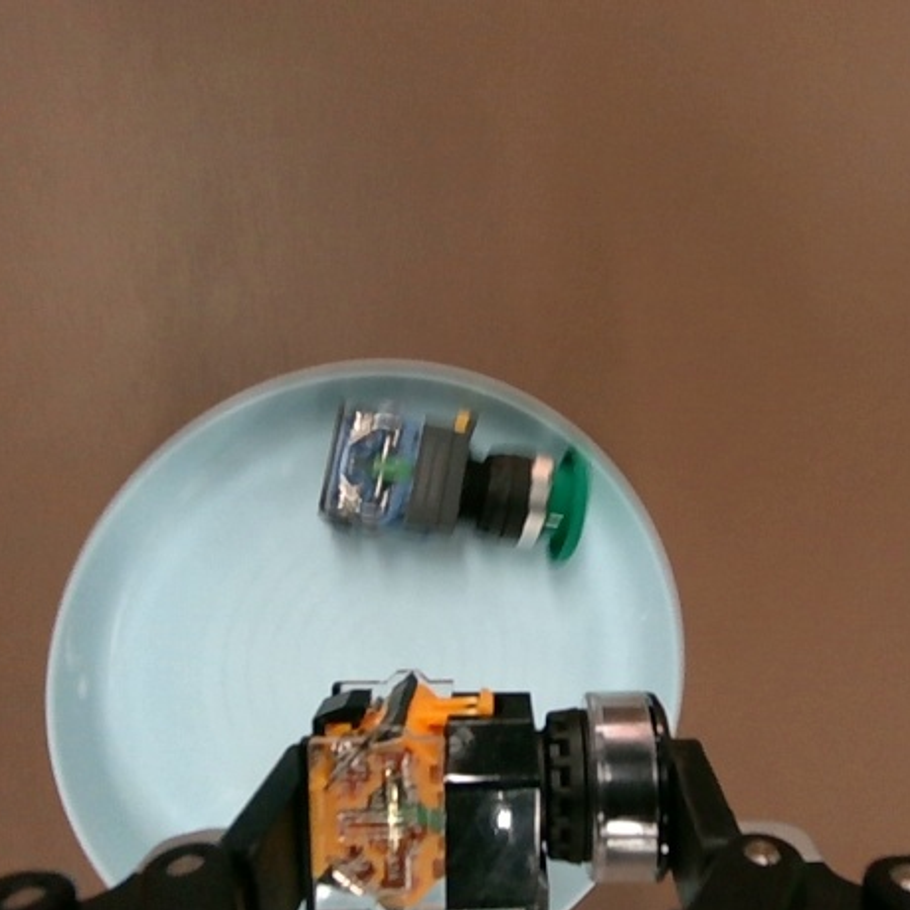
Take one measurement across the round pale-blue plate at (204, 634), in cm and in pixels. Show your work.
Actual span ≈ 17.6 cm
Opposite edges: (50, 673), (638, 501)
Span in the image = √((638 − 50)² + (673 − 501)²) = 613 px
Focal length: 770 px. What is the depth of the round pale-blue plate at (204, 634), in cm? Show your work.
Depth = focal length × actual span ÷ span in the image = 770 × 17.6 ÷ 613 = 22.1 cm
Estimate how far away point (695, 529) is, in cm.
27.8
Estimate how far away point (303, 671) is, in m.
0.24
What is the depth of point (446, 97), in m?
0.27
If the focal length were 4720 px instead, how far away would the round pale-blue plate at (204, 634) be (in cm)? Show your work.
Depth = focal length × actual span ÷ span in the image = 4720 × 17.6 ÷ 613 = 135.5 cm
